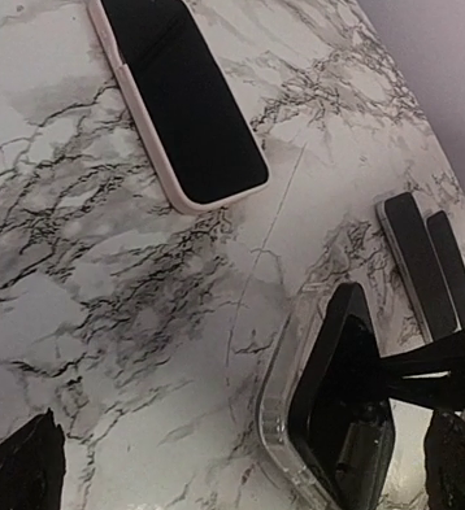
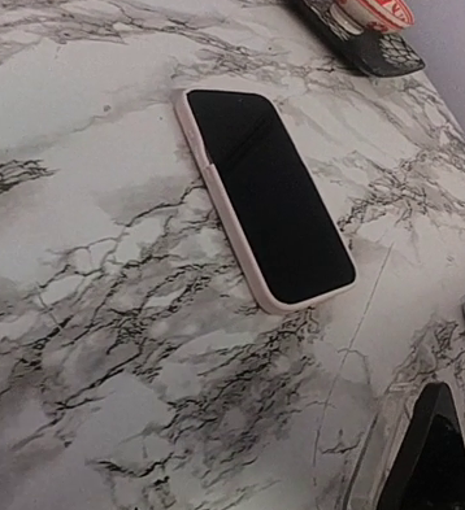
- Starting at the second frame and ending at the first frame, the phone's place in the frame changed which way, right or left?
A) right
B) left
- B
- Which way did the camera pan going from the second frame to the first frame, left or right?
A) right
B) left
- A
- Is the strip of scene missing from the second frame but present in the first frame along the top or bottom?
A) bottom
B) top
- A
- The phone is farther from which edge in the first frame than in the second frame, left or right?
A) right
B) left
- A
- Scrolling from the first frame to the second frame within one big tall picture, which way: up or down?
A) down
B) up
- B
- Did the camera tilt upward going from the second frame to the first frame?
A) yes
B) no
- B
